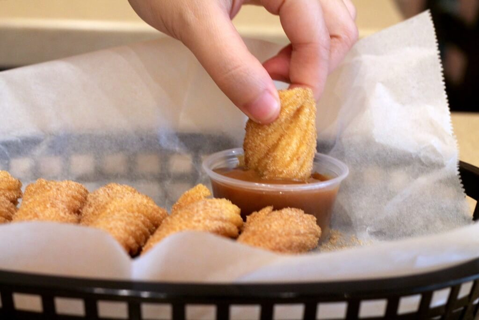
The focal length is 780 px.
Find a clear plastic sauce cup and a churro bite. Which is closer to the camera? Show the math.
Clear plastic sauce cup: at (276, 192), depth ~ 35.0 cm
Churro bite: at (199, 217), depth ~ 29.1 cm
Depths: 29.1 < 35.0
Closer to the camera: churro bite
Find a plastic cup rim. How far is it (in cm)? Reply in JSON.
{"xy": [270, 185], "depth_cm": 34.9}
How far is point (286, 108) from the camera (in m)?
0.35
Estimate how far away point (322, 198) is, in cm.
36.2
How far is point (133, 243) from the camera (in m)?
0.29
